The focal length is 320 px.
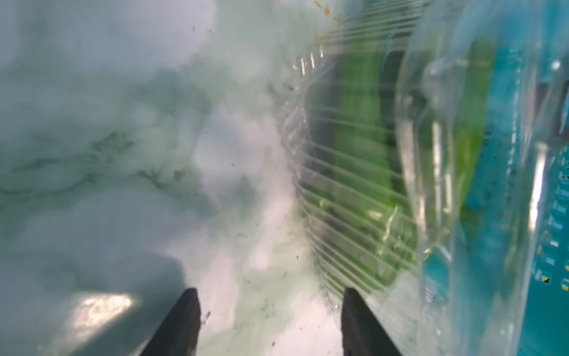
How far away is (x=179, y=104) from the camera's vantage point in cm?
8.4

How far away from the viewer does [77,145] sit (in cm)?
6.8

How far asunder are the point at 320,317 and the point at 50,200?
0.14 metres

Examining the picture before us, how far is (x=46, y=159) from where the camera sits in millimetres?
65

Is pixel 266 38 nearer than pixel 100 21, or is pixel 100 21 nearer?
pixel 100 21

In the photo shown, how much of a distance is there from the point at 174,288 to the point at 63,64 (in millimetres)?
66

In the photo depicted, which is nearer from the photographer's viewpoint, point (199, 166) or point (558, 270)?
point (199, 166)

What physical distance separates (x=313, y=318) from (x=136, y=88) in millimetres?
135

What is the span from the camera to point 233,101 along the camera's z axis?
3.83 inches

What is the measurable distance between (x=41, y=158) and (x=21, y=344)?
39 millimetres

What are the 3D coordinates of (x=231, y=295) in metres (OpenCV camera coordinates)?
(-0.019, 0.038, 0.119)

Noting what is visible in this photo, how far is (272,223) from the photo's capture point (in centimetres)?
12.7

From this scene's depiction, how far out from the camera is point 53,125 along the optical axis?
64 mm

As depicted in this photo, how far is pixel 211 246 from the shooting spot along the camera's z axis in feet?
0.35

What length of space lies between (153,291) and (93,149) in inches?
1.71

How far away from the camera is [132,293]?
8.9 cm

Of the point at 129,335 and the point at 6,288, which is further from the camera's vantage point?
the point at 129,335

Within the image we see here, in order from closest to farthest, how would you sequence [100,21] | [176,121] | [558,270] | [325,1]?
[100,21] < [176,121] < [325,1] < [558,270]

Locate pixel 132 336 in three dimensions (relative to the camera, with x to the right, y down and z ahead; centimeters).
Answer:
(-4.3, 4.1, 9.3)

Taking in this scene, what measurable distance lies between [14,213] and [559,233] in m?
0.26

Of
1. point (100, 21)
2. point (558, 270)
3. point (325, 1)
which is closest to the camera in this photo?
point (100, 21)

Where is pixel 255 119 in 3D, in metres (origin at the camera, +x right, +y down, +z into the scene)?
(-0.010, -0.019, 0.106)

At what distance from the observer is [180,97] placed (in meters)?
0.08
